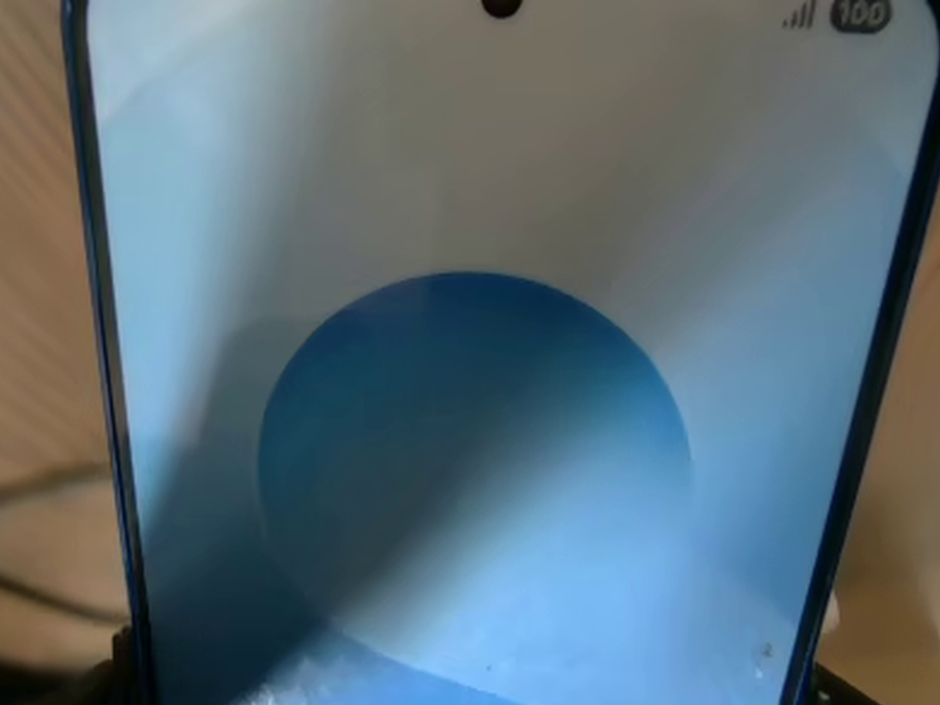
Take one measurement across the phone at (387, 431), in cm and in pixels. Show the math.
True span ≈ 7.5 cm
Endpoints: (111, 431), (869, 431)
Span in the image = 869 - 111 = 758 px
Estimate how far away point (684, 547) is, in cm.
7.9
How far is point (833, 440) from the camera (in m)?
0.074
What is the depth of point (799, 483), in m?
0.076
